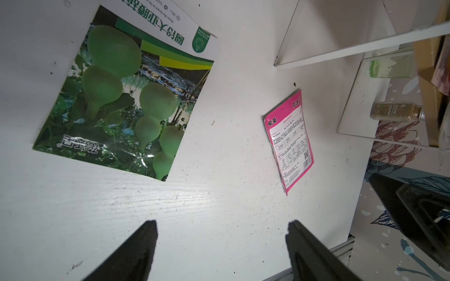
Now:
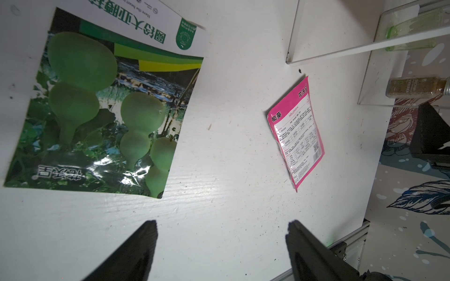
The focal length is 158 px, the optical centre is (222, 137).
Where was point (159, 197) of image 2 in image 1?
[163, 179]
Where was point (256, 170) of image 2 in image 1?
[251, 169]
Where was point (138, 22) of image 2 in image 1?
[163, 25]
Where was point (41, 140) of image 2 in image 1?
[69, 113]
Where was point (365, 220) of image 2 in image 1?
[350, 235]
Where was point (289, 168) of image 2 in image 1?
[281, 171]
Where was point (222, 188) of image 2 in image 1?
[219, 181]
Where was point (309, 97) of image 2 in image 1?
[302, 108]
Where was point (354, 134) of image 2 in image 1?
[341, 149]
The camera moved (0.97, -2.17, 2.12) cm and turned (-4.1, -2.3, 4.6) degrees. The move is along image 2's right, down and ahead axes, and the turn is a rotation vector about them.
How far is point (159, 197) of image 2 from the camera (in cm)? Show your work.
Match in image 1: (163, 179)
Lens distortion: small
Without the rotation = (163, 179) rotated by (4.1, 2.3, -4.6) degrees = (174, 171)
Parallax in y = 171 − 197 = -26 px
Pixels from centre = 171 − 137 = 34 px
Depth = (focal length × move down − pixels from centre × move ahead) / parallax = (158 × (-2.17) − 34 × 2.12) / (-26) = (-342.86 − 72.08) / (-26) = -414.94 / (-26) = 16.0 cm
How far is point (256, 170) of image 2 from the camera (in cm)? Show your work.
Match in image 1: (251, 169)
Lens distortion: small
Without the rotation = (251, 169) rotated by (4.1, 2.3, -4.6) degrees = (259, 155)
Parallax in y = 155 − 170 = -15 px
Pixels from centre = 155 − 137 = 18 px
Depth = (focal length × move down − pixels from centre × move ahead) / parallax = (158 × (-2.17) − 18 × 2.12) / (-15) = (-342.86 − 38.16) / (-15) = -381.02 / (-15) = 25.4 cm
